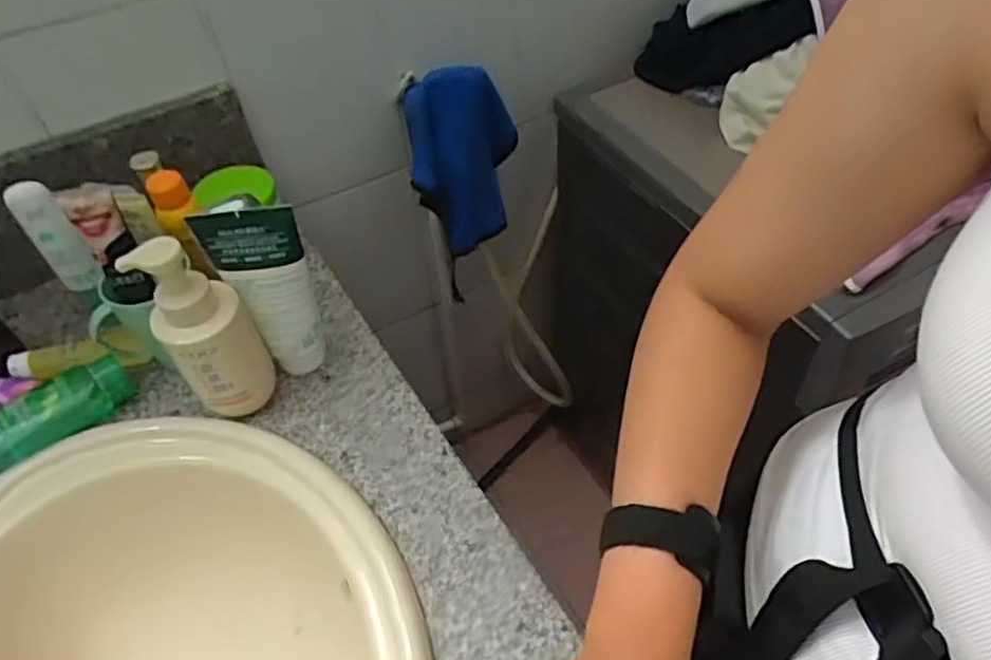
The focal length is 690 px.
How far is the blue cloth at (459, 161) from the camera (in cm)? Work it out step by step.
Edge pixels: (444, 66), (470, 253)
Physical size ≈ 26.9 cm
Apparent size = sqrt((470 - 444)^2 + (253 - 66)^2) = 189 px
Distance = focal length * physical size / apparent size = 690 * 26.9 / 189 = 98.2 cm
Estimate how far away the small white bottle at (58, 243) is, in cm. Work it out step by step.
Edge pixels: (15, 182), (93, 289)
Physical size ≈ 13.0 cm
Apparent size = sqrt((93 - 15)^2 + (289 - 182)^2) = 132 px
Distance = focal length * physical size / apparent size = 690 * 13.0 / 132 = 68.0 cm
